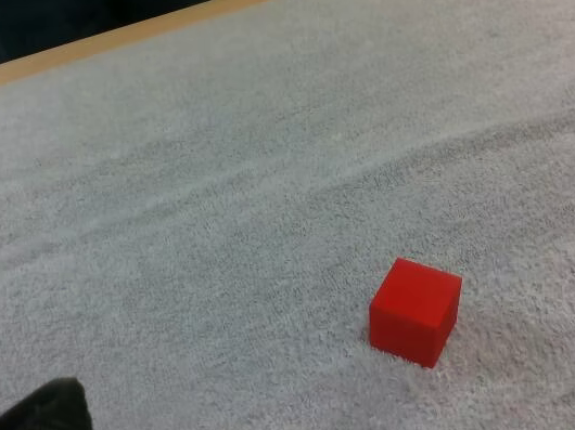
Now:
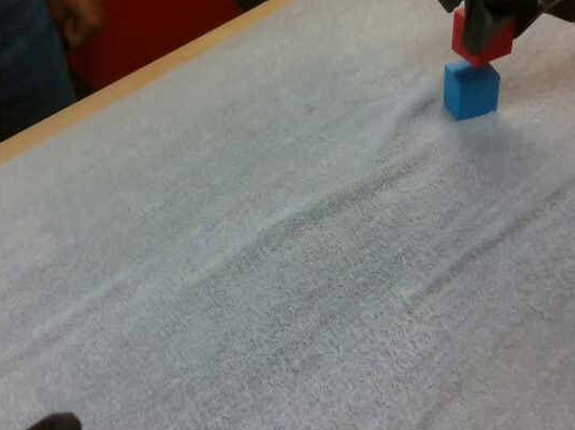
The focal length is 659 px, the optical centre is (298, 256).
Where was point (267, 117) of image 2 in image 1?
[440, 36]
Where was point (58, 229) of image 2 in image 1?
[193, 107]
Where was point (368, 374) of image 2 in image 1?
[508, 327]
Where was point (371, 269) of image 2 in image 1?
[533, 214]
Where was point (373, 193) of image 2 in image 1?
[551, 134]
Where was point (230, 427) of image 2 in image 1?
[334, 344]
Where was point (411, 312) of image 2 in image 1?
out of view
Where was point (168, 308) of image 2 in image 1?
[291, 207]
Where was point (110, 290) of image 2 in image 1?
[233, 177]
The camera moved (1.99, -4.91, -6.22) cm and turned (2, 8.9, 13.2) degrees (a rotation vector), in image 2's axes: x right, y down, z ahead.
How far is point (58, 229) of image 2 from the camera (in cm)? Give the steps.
Same point in image 1: (193, 107)
Lens distortion: small
Without the rotation = (193, 107) rotated by (-2, -8.9, -13.2) degrees = (56, 166)
Parallax in y = 166 - 229 = -63 px
Pixels from centre = 166 - 256 = -90 px
Depth = (focal length * move down - pixels from centre * move ahead) / parallax = (659 * (-4.91) - (-90) * (-6.22)) / (-63) = (-3235.69 - 559.8) / (-63) = -3795.49 / (-63) = 60.2 cm
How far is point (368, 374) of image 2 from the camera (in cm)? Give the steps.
Same point in image 1: (508, 327)
Lens distortion: small
Without the rotation = (508, 327) rotated by (-2, -8.9, -13.2) degrees = (414, 310)
Parallax in y = 310 - 374 = -64 px
Pixels from centre = 310 - 256 = 54 px
Depth = (focal length * move down - pixels from centre * move ahead) / parallax = (659 * (-4.91) - 54 * (-6.22)) / (-64) = (-3235.69 - (-335.88)) / (-64) = -2899.81 / (-64) = 45.3 cm
